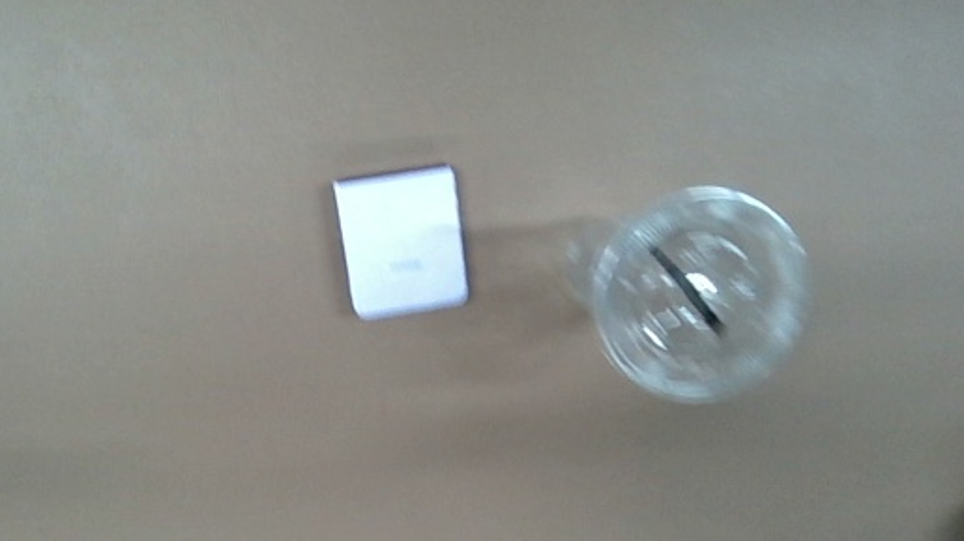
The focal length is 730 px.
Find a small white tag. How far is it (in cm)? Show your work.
Location: (399, 218)
Endpoints: (393, 173), (413, 311)
Span in the image = sqrt((413 - 393)^2 + (311 - 173)^2) = 139 px
True span ≈ 8.9 cm
Depth = focal length * true span / span in the image = 730 * 8.9 / 139 = 46.7 cm
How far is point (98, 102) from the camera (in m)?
0.441
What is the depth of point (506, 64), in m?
0.442
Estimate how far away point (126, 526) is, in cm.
51.8
